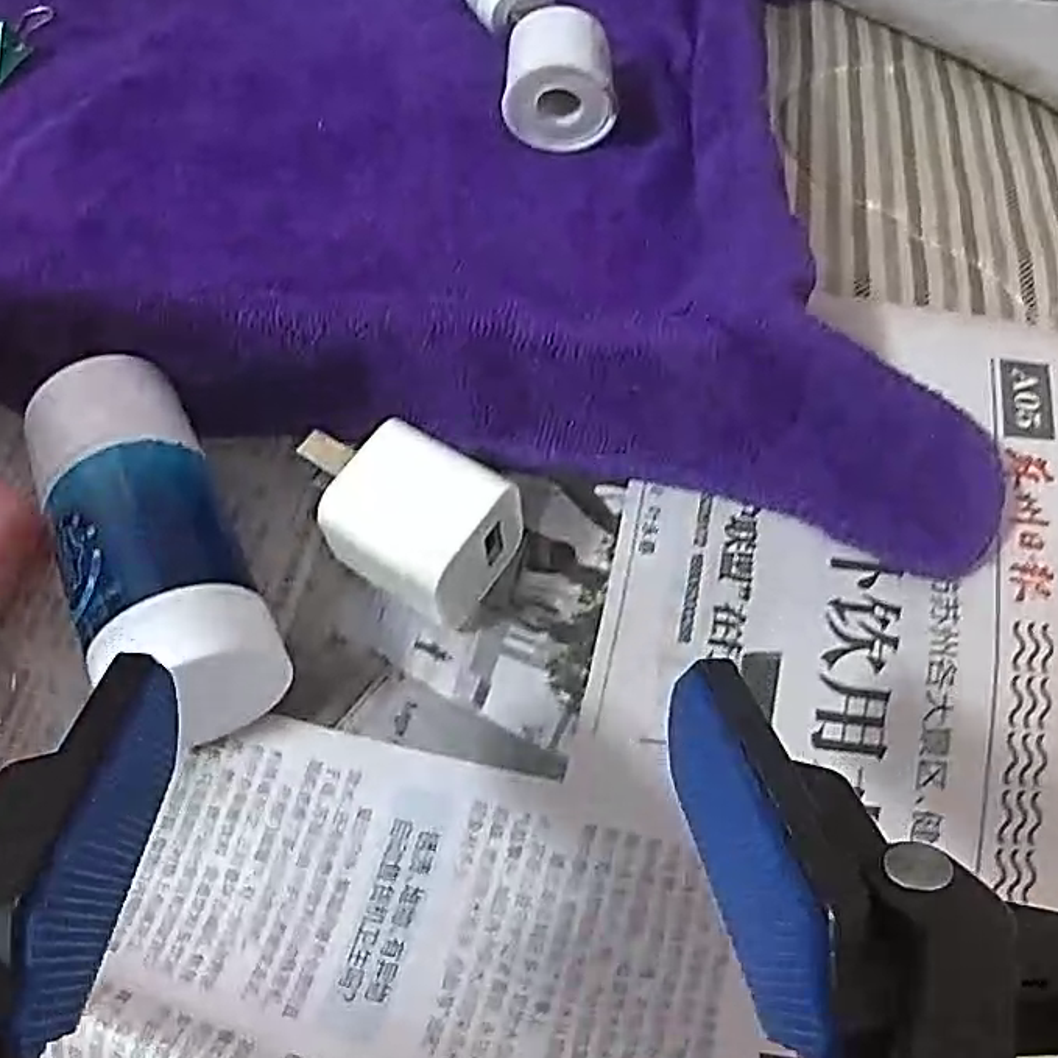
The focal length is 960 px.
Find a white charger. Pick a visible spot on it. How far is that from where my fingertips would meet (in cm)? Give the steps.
Where the fingertips would meet: pixel (434, 691), depth ≈ 12.9 cm
White charger: pixel (426, 524), depth ≈ 16.9 cm
Forward = object depth − fingertip depth = 16.9 − 12.9 = 4.0 cm
Right of the fingertips ≈ -0.1 cm
Down from the fingertips ≈ -1.9 cm
Distance = √(forward² + right² + down²) = √(4.0² + (-0.1)² + (-1.9)²) = 4.4 cm
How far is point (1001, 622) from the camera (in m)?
0.163
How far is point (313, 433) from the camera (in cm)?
19.3
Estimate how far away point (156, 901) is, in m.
0.157
